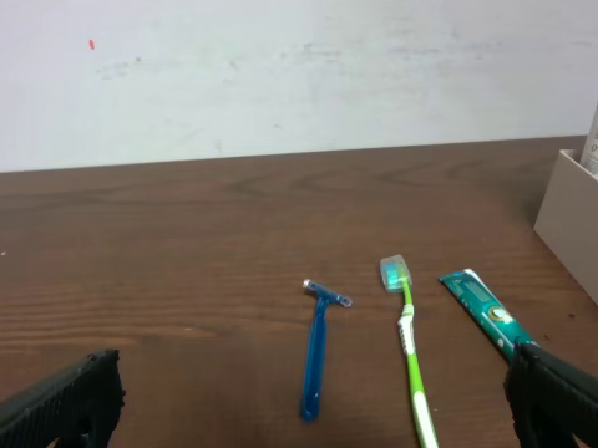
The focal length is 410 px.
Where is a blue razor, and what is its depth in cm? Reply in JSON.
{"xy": [329, 298], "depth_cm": 34.9}
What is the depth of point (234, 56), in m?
0.531
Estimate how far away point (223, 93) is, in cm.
55.6
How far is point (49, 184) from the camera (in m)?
0.554
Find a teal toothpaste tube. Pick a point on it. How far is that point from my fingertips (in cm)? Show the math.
Where the fingertips would meet: at (301, 368), depth ≈ 9.5 cm
Teal toothpaste tube: at (503, 330), depth ≈ 29.7 cm
Ahead = object depth − fingertip depth = 29.7 − 9.5 = 20.2 cm
Right of the fingertips ≈ 14.7 cm
Down from the fingertips ≈ 4.4 cm
Straight-line distance = √(ahead² + right² + down²) = √(20.2² + 14.7² + 4.4²) = 25.4 cm
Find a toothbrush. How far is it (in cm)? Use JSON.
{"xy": [395, 274], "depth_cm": 35.9}
